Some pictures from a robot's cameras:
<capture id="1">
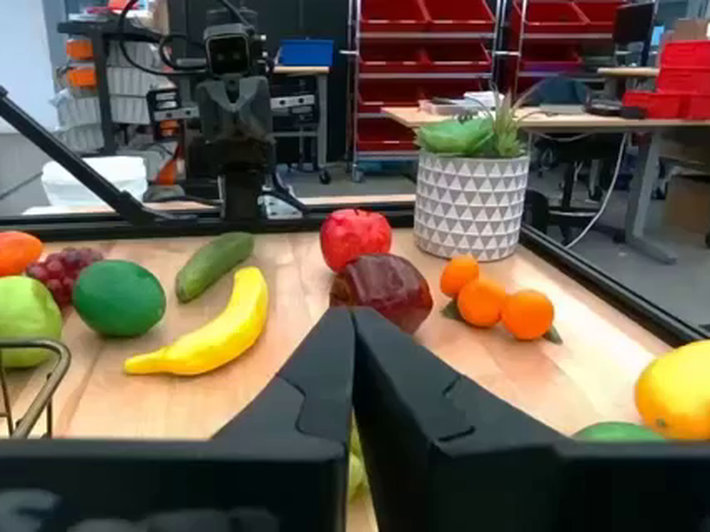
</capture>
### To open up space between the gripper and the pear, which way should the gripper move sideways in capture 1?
Right.

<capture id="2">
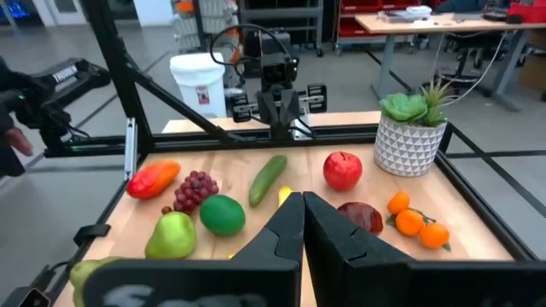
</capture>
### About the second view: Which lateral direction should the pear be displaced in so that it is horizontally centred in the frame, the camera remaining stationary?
Right.

